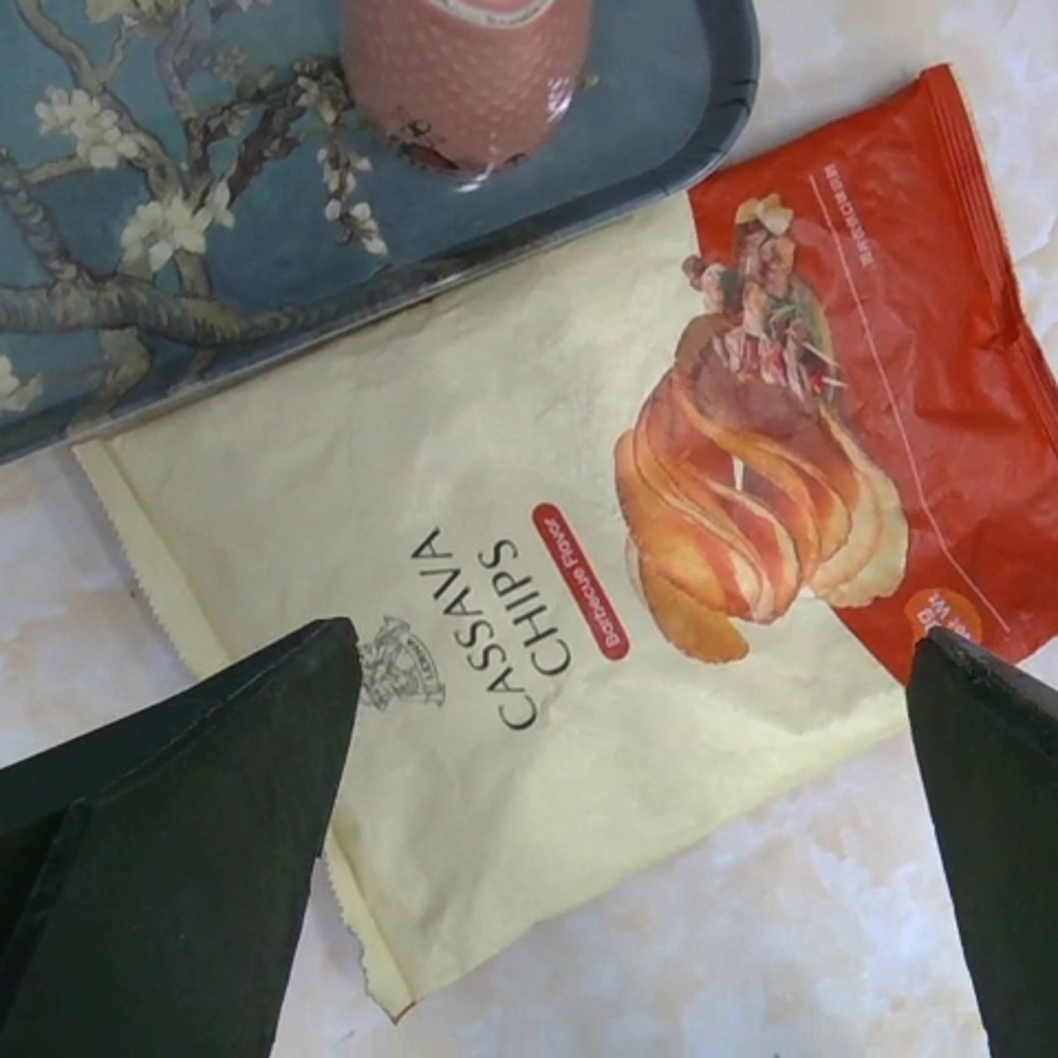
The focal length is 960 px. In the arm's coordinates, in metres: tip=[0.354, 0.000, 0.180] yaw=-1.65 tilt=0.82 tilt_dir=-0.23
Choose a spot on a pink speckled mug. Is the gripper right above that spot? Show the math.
Pink speckled mug: pixel (461, 67)
Where the gripper would land: (552, 567)
Offset right in the picture ≈ -0.025 m
Offset up in the picture ≈ 0.120 m
Picture right, in the arm's axes = (cos(yaw), sin(yaw)) = (cos(-1.65), sin(-1.65)) = (-0.079, -0.997)
Picture up, in the arm's axes = (-sin(yaw), cos(yaw)) = (0.997, -0.079)
Move = offset right × picture right + offset up × picture up = -0.025 × (-0.079, -0.997) + 0.120 × (0.997, -0.079) = (0.122, 0.015) m
Goal = tip + move = (0.354, 0.000) + (0.122, 0.015) = (0.476, 0.015) m
Length of the move = √(0.122² + 0.015²) = 0.123 m
Lined up (within 0.02 m)? 0.123 ≥ 0.02, so no
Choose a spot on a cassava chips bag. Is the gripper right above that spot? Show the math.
Cassava chips bag: pixel (688, 463)
Where the gripper would land: (552, 567)
Offset right in the picture ≈ 0.043 m
Offset up in the picture ≈ 0.030 m
Picture right, in the arm's axes = (cos(yaw), sin(yaw)) = (cos(-1.65), sin(-1.65)) = (-0.079, -0.997)
Picture up, in the arm's axes = (-sin(yaw), cos(yaw)) = (0.997, -0.079)
Move = offset right × picture right + offset up × picture up = 0.043 × (-0.079, -0.997) + 0.030 × (0.997, -0.079) = (0.027, -0.045) m
Goal = tip + move = (0.354, 0.000) + (0.027, -0.045) = (0.381, -0.045) m
Length of the move = √(0.027² + (-0.045)²) = 0.052 m
Lined up (within 0.02 m)? 0.052 ≥ 0.02, so no
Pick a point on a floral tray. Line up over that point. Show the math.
Floral tray: pixel (60, 203)
Where the gripper would land: (552, 567)
Offset right in the picture ≈ -0.139 m
Offset up in the picture ≈ 0.104 m
Picture right, in the arm's axes = (cos(yaw), sin(yaw)) = (cos(-1.65), sin(-1.65)) = (-0.079, -0.997)
Picture up, in the arm's axes = (-sin(yaw), cos(yaw)) = (0.997, -0.079)
Move = offset right × picture right + offset up × picture up = -0.139 × (-0.079, -0.997) + 0.104 × (0.997, -0.079) = (0.115, 0.130) m
Goal = tip + move = (0.354, 0.000) + (0.115, 0.130) = (0.469, 0.130) m
Length of the move = √(0.115² + 0.130²) = 0.174 m
Lined up before moving (within 0.02 m)? 0.174 ≥ 0.02, so no
